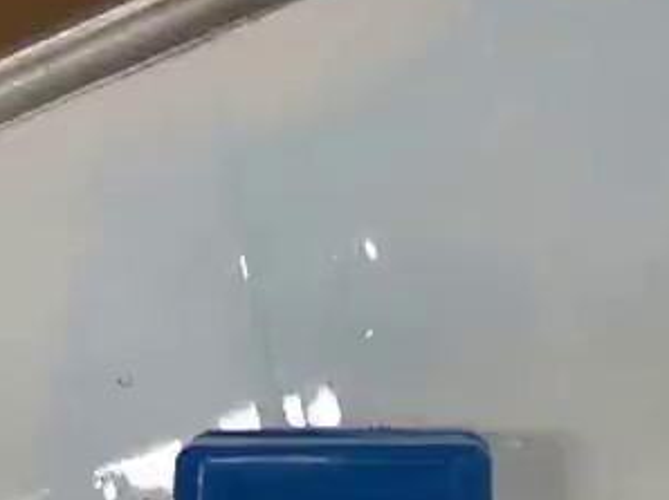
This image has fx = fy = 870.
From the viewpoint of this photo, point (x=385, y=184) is 17.9 cm away.
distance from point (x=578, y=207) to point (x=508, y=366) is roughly 3.3 cm
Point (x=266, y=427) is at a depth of 17.7 cm.
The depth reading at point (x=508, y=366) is 16.4 cm.
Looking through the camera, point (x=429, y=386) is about 16.8 cm away.
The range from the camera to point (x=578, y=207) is 16.5 cm.
